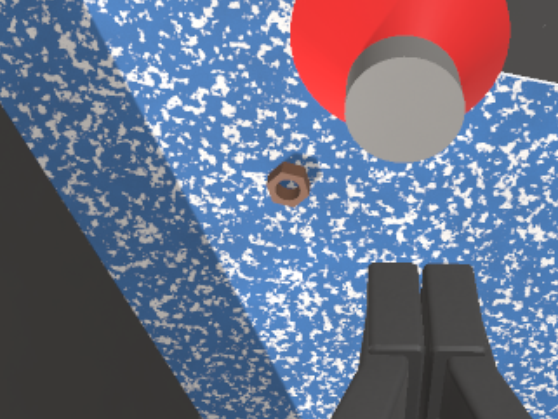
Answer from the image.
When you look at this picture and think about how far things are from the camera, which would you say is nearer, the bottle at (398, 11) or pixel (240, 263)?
bottle at (398, 11)

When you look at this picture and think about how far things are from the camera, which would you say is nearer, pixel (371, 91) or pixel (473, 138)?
pixel (371, 91)

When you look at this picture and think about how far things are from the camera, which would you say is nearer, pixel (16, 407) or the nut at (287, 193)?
nut at (287, 193)

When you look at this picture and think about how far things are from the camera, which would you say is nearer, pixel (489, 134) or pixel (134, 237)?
pixel (489, 134)

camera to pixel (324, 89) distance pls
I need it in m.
0.209

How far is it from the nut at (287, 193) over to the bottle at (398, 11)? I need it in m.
0.193

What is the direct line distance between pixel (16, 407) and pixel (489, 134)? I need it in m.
0.638

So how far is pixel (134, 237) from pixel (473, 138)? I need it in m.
0.190

